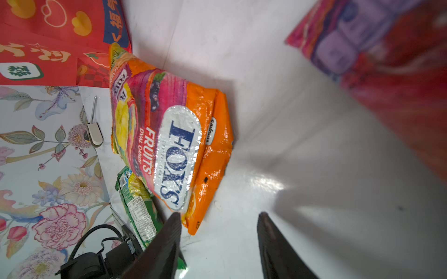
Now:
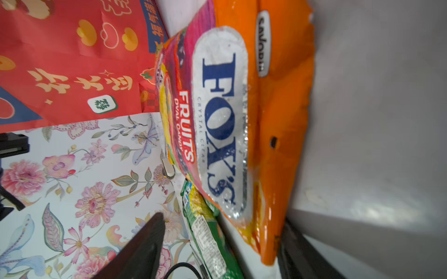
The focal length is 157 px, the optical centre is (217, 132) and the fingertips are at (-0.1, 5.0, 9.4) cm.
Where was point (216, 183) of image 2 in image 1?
[167, 191]
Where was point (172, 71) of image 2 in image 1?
[141, 104]
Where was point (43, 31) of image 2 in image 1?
out of view
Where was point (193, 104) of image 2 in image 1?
[158, 142]
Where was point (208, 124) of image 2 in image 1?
[168, 159]
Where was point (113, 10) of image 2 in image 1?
out of view
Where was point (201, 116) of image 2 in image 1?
[163, 152]
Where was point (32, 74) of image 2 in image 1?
out of view
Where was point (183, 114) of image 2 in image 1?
[147, 143]
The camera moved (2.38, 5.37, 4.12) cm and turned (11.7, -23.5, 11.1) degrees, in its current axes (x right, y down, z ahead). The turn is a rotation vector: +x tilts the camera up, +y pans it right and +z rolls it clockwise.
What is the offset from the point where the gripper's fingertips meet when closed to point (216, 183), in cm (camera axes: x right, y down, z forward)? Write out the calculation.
Same point in image 1: (167, 191)
Lens distortion: small
Corrected for the turn = (167, 191) rotated by (-11.7, 23.5, -11.1) degrees = (248, 232)
Disparity in y = 232 - 183 = 49 px
Pixels from centre = 232 - 132 = 100 px
Depth = (focal length * move down - pixels from centre * move ahead) / disparity = (157 * 5.37 - 100 * 4.12) / 49 = (843.09 - 412) / 49 = 431.09 / 49 = 8.8 cm
Right of the camera ~ -0.1 cm
Down from the camera ~ 2.7 cm
From the fingertips = (right, down, depth) - fingertips = (-0.1, 2.7, 8.8) - (-0.1, 5.0, 9.4) = (0.0, -2.3, -0.6) cm
Between the fingers? no
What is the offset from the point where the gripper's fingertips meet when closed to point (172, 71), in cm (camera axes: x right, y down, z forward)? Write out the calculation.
Same point in image 1: (141, 104)
Lens distortion: small
Corrected for the turn = (141, 104) rotated by (-11.7, 23.5, -11.1) degrees = (210, 145)
Disparity in y = 145 - 71 = 74 px
Pixels from centre = 145 - 132 = 13 px
Depth = (focal length * move down - pixels from centre * move ahead) / disparity = (157 * 5.37 - 13 * 4.12) / 74 = (843.09 - 53.56) / 74 = 789.53 / 74 = 10.7 cm
Right of the camera ~ -3.1 cm
Down from the camera ~ -3.9 cm
From the fingertips = (right, down, depth) - fingertips = (-3.1, -3.9, 10.7) - (-0.1, 5.0, 9.4) = (-3.0, -8.9, 1.3) cm
Between the fingers? no
